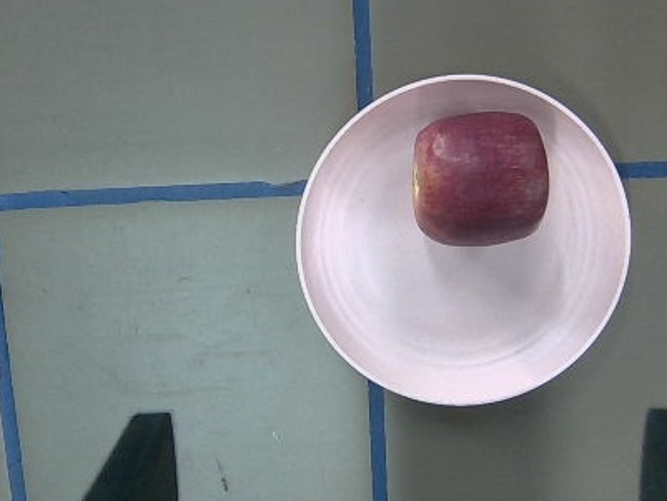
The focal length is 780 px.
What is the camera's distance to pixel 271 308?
0.493 metres

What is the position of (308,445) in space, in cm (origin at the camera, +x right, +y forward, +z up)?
(-1.6, 50.7, -12.6)

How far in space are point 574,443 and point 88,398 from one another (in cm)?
31.5

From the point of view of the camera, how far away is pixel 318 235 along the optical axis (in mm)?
468

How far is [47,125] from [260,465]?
0.829 ft

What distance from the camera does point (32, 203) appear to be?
486mm

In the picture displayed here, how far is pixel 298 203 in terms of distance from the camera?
481mm

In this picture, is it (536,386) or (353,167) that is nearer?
(353,167)

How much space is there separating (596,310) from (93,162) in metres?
0.319

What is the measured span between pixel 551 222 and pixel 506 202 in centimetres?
8.8

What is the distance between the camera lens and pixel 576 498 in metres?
0.507

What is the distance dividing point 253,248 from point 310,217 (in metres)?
0.048

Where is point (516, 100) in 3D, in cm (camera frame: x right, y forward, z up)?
(10.5, 44.3, 8.6)

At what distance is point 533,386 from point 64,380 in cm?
29.6

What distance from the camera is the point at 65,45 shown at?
470 mm

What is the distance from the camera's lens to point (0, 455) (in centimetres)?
51.4

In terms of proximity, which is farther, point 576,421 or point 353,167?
point 576,421

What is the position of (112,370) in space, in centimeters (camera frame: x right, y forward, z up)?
(-14.1, 50.2, -7.7)

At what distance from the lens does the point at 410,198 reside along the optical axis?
472 millimetres

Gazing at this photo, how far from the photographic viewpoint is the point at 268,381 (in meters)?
0.501
